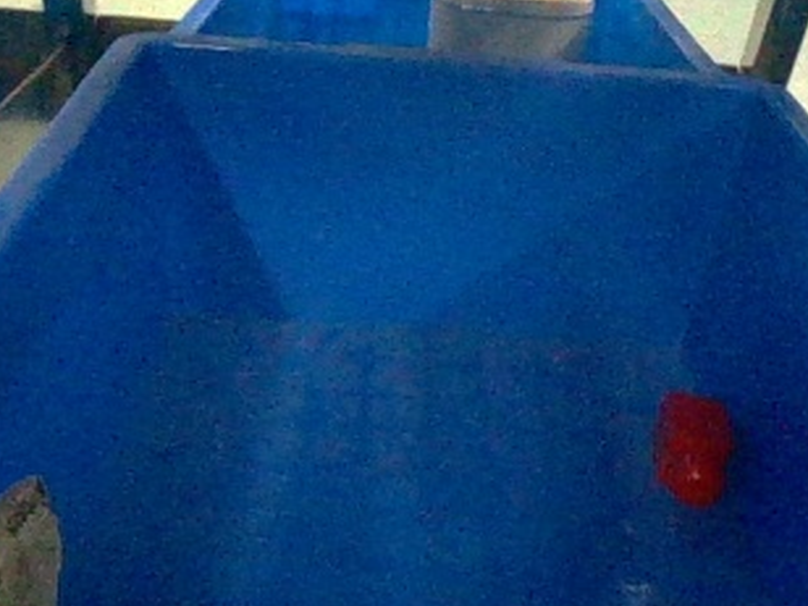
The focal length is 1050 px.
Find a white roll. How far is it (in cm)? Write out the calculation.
Pixel: (507, 6)
Opposite edges: (430, 6), (592, 18)
Size in the image = √((592 - 430)² + (18 - 6)²) = 162 px
True size ≈ 13.2 cm
Depth = focal length · true size / size in the image = 1050 · 13.2 / 162 = 85.6 cm
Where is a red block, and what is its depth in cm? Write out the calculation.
Pixel: (696, 444)
Opposite edges: (693, 394), (693, 507)
Size in the image = 507 - 394 = 113 px
True size ≈ 5.9 cm
Depth = focal length · true size / size in the image = 1050 · 5.9 / 113 = 54.8 cm
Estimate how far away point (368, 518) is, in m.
0.507
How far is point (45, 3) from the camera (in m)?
0.973
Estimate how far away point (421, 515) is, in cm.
51.1
